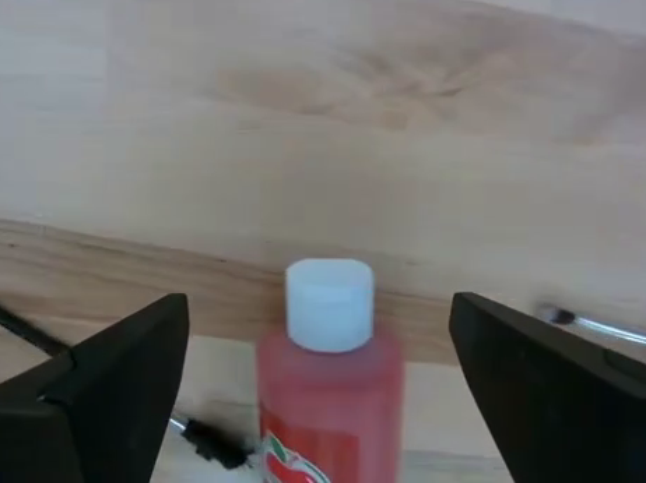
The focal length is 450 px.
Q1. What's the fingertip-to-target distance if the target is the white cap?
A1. Roughly 0.025 m

